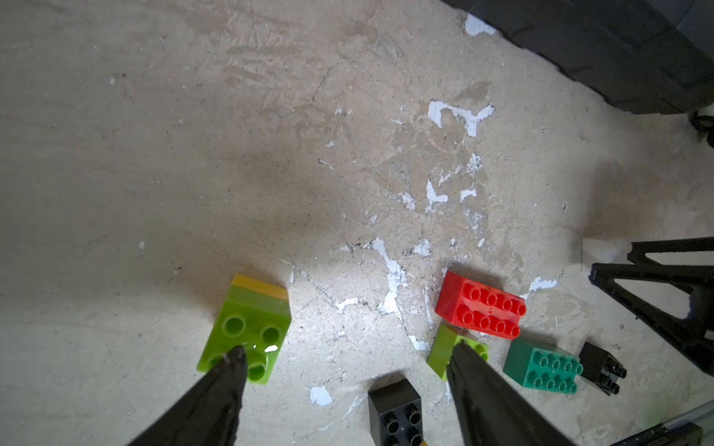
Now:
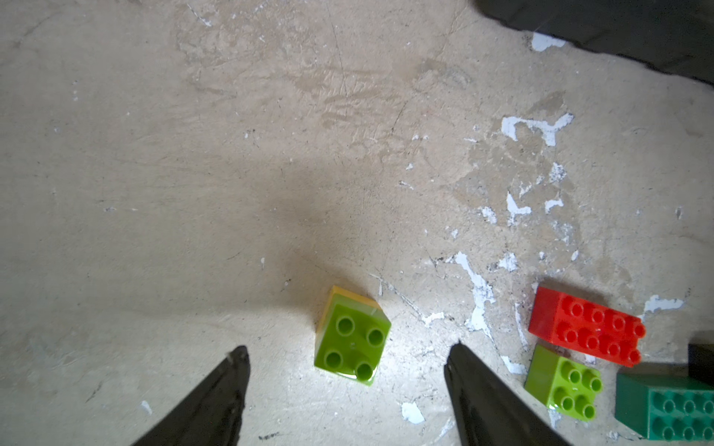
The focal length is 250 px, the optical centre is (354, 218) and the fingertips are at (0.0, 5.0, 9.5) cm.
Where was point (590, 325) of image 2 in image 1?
[485, 307]
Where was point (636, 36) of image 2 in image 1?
[553, 37]
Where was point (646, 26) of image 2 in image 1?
[561, 28]
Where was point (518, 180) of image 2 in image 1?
[439, 168]
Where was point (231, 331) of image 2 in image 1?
[99, 330]
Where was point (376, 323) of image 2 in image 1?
[273, 320]
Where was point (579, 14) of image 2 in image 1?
[509, 2]
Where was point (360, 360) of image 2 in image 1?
[252, 360]
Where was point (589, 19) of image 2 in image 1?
[517, 10]
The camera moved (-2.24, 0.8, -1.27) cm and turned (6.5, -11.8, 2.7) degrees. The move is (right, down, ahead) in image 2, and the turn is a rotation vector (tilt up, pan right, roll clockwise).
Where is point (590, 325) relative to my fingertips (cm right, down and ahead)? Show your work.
In image 1: (485, 307)
Lens distortion: small
With the camera's turn undone = (485, 307) rotated by (-6.5, 11.8, -2.7) degrees = (576, 348)
Shift in y = 348 − 325 = 23 px
Pixels from centre = 348 − 218 = 130 px
Depth = (focal length × move down − pixels from centre × move ahead) / shift = (250 × 0.8 − 130 × (-1.27)) / 23 = (200 − (-165.1)) / 23 = 365.1 / 23 = 15.9 cm
Right of the camera ≈ 15.1 cm
Down from the camera ≈ 6.4 cm
Offset = (right, down, depth) − fingertips = (15.1, 6.4, 15.9) − (0.0, 5.0, 9.5) = (15.1, 1.4, 6.4) cm
Between the fingers? no
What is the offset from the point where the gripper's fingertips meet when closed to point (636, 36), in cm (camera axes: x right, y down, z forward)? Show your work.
In image 1: (553, 37)
Lens distortion: small, but non-square pixels can throw off triangulation
Depth ≈ 16.5 cm
Right of the camera ≈ 18.7 cm
Down from the camera ≈ -11.3 cm
Offset = (right, down, depth) − fingertips = (18.7, -11.3, 16.5) − (0.0, 5.0, 9.5) = (18.7, -16.3, 7.0) cm
Between the fingers? no
